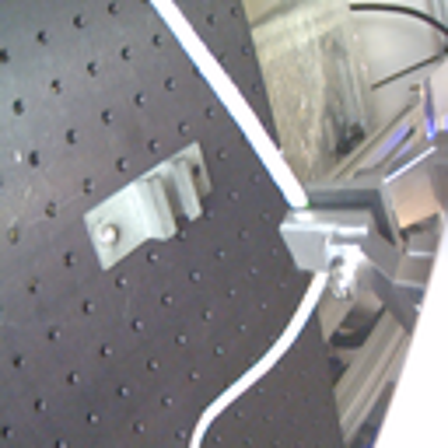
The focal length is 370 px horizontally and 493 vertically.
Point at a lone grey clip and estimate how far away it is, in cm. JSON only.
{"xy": [148, 208], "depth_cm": 22.0}
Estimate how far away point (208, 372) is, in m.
0.268
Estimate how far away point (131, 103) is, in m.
0.226
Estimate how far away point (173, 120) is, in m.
0.244
